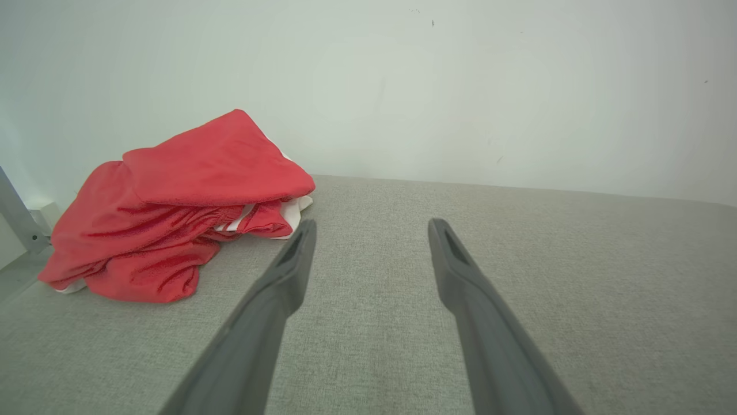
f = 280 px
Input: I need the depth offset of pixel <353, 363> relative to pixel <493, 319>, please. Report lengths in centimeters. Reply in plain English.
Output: Relative to pixel <493, 319>, pixel <353, 363> is further back by 13.0 cm.
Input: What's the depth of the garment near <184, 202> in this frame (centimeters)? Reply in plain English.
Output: Seen from the camera, the garment near <184, 202> lies at a depth of 22.8 cm.
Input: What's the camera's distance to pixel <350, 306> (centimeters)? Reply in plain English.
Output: Pixel <350, 306> lies at roughly 23.7 cm from the camera.
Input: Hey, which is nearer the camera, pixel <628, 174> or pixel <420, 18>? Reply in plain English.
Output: In the depth comparison of pixel <628, 174> and pixel <420, 18>, the closer one is pixel <420, 18>.
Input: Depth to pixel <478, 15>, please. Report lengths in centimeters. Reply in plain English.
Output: From the viewpoint of this photo, pixel <478, 15> is 49.1 cm away.
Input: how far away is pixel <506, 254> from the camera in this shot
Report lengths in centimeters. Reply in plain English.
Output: Seen from the camera, pixel <506, 254> lies at a depth of 29.8 cm.
